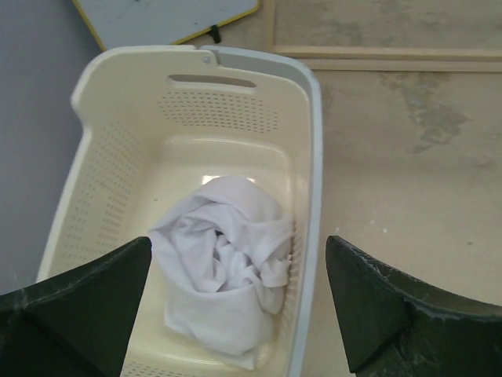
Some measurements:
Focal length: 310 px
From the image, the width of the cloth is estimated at 20.8 centimeters.
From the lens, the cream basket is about 46.1 centimeters away.
